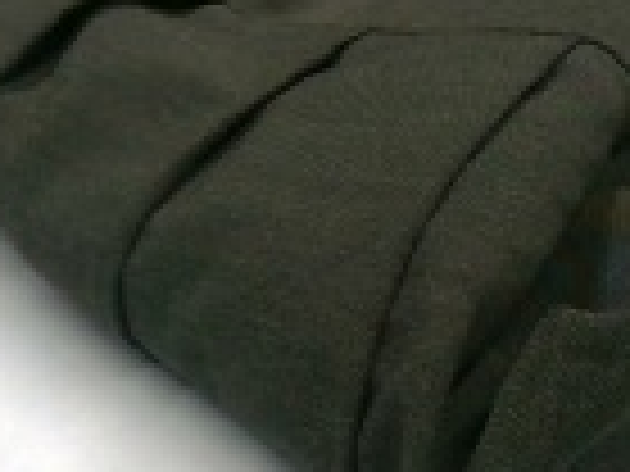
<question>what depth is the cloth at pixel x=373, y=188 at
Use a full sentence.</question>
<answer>Seen from the camera, the cloth at pixel x=373, y=188 lies at a depth of 6.4 inches.</answer>
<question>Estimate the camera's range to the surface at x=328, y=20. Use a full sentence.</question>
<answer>In camera coordinates, the surface at x=328, y=20 has a depth of 9.4 inches.</answer>
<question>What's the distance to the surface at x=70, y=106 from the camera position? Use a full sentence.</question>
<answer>The surface at x=70, y=106 sits 8.0 inches from the camera.</answer>
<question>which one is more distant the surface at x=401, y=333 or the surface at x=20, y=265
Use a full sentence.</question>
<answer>Of the surface at x=401, y=333 and the surface at x=20, y=265, the one with the larger depth is the surface at x=20, y=265.</answer>
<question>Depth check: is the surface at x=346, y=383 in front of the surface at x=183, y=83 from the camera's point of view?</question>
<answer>Yes.</answer>
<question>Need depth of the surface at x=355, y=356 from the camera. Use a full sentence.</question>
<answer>The camera sees the surface at x=355, y=356 at a depth of 5.8 inches.</answer>
